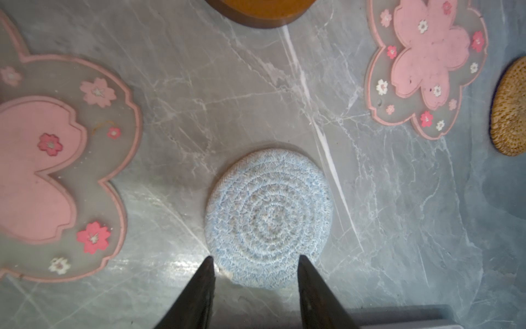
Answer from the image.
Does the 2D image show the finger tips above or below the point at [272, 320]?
In the 2D image, the finger tips are above the point at [272, 320].
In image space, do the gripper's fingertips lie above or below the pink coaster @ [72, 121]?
In the image, the gripper's fingertips are below the pink coaster @ [72, 121].
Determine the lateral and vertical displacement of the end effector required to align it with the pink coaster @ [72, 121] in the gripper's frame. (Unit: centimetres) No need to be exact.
It's 10cm left and 6cm up in the gripper's frame.
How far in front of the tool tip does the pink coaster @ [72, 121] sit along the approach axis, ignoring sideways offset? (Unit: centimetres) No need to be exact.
Still 4cm.
